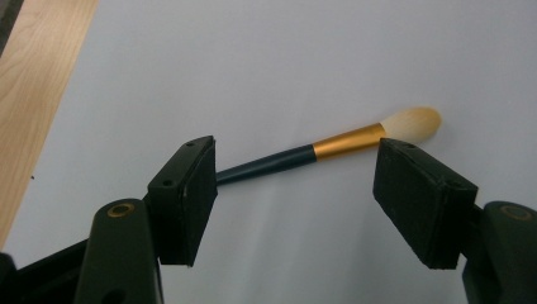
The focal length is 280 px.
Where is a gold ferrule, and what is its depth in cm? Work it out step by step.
Position in the image: (351, 142)
Endpoints: (314, 152), (385, 131)
Size in the image = sqrt((385 - 314)^2 + (152 - 131)^2) = 74 px
Actual size ≈ 4.6 cm
Distance from the camera = focal length * actual size / size in the image = 280 * 4.6 / 74 = 17.4 cm
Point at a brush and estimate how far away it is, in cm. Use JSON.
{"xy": [410, 126], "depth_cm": 16.9}
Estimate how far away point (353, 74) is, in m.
0.19
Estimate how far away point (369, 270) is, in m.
0.17
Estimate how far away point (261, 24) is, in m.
0.21
